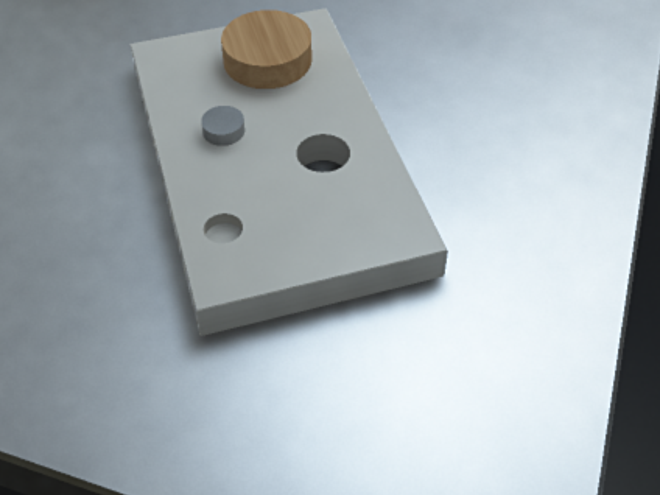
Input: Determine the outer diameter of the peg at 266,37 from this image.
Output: 4.4 cm
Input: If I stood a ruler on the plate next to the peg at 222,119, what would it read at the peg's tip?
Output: 0.7 cm
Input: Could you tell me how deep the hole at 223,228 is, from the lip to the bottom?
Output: 0.6 cm
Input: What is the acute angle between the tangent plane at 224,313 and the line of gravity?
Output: 1 deg
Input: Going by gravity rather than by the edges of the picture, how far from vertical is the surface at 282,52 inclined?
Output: 90 deg
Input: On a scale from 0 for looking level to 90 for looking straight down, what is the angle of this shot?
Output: 51 deg
